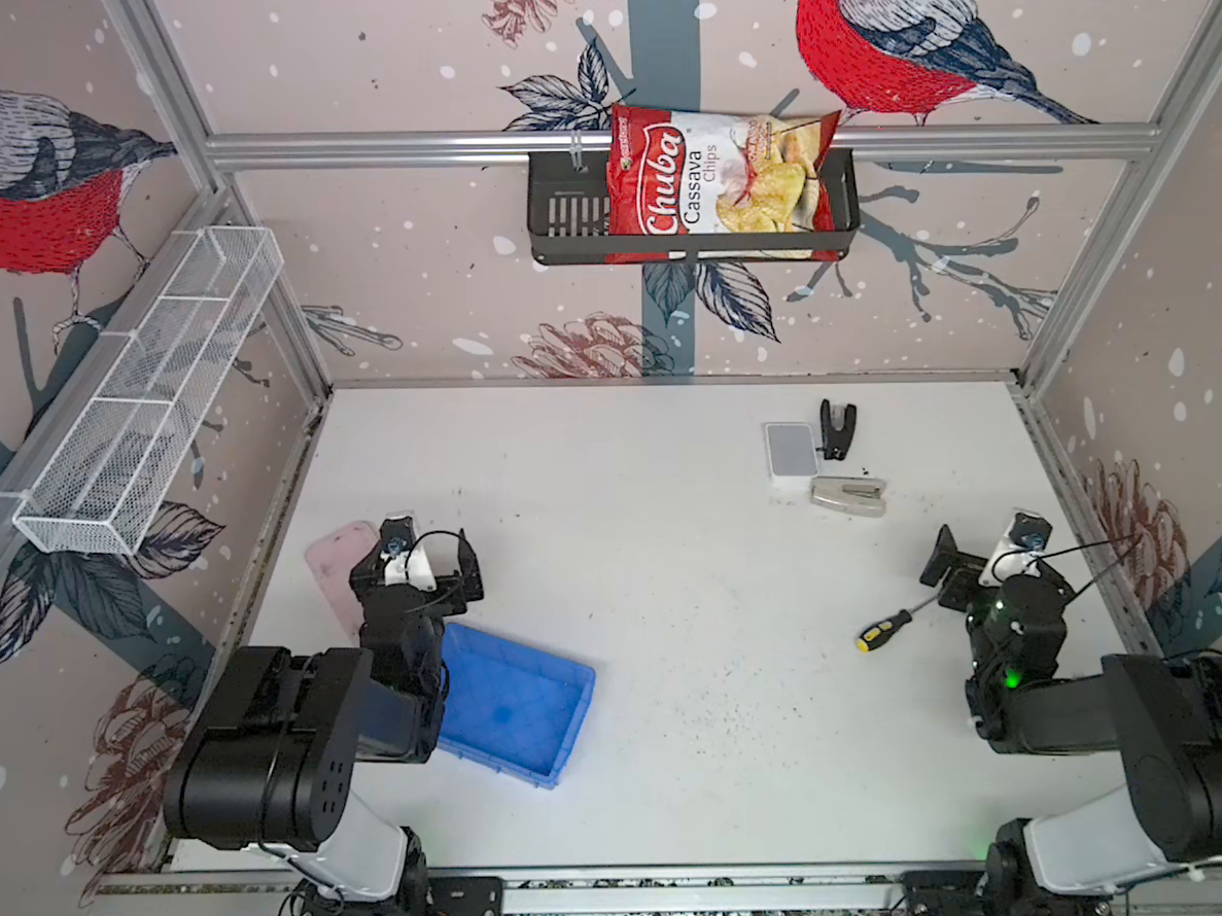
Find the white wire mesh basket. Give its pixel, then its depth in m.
(153, 376), 0.808 m
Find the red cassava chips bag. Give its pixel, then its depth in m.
(673, 171), 0.892 m
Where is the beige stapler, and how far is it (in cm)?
(859, 495), 106.2 cm
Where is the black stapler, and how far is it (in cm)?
(835, 439), 113.4 cm
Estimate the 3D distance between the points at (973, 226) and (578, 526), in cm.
70.7
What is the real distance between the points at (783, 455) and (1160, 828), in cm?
68.9
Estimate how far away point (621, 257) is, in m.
0.926
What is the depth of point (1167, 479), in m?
1.005
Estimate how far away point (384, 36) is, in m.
0.876
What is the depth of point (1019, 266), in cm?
110.8
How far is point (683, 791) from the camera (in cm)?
83.3
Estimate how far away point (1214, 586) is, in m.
0.884
